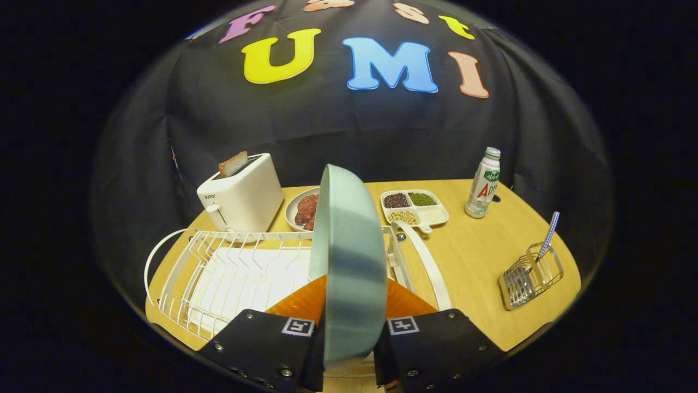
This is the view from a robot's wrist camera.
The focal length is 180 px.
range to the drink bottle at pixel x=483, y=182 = 33.0 cm.
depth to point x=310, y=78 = 45.8 cm.
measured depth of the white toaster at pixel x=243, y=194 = 28.3 cm.
